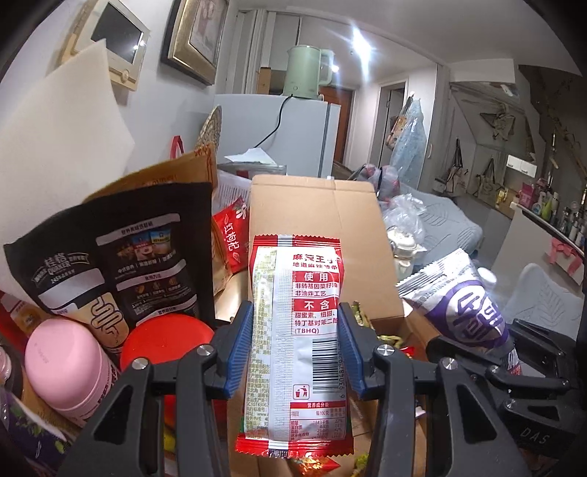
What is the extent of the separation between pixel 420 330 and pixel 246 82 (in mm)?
1513

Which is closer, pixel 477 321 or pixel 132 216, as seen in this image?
pixel 477 321

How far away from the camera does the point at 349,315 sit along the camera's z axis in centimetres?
10.4

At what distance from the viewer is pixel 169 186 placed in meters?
0.160

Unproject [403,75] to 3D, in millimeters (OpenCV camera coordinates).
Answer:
(1251, -1948, 1741)

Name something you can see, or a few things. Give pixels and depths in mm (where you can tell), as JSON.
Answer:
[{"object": "chip bag", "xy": [459, 297], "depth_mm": 108}, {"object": "black oat pouch", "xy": [110, 264], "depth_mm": 158}, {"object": "open cardboard box", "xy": [318, 205], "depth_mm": 359}, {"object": "pink bottle", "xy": [70, 367]}, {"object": "red lid", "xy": [165, 341], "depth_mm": 157}]

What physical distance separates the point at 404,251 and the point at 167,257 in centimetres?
39.9

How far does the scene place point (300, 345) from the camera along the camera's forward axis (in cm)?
10.5

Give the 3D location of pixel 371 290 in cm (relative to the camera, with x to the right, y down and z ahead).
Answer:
(11.5, 6.1, 30.8)

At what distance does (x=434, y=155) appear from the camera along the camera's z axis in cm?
150.6

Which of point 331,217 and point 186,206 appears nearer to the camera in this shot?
point 186,206

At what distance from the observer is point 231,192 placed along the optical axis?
0.426 meters

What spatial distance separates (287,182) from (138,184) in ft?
0.839

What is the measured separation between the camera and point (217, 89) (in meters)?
0.962

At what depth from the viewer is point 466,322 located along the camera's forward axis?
3.89 inches

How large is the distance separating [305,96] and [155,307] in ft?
2.825

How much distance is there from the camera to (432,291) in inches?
4.86

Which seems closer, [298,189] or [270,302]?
[270,302]
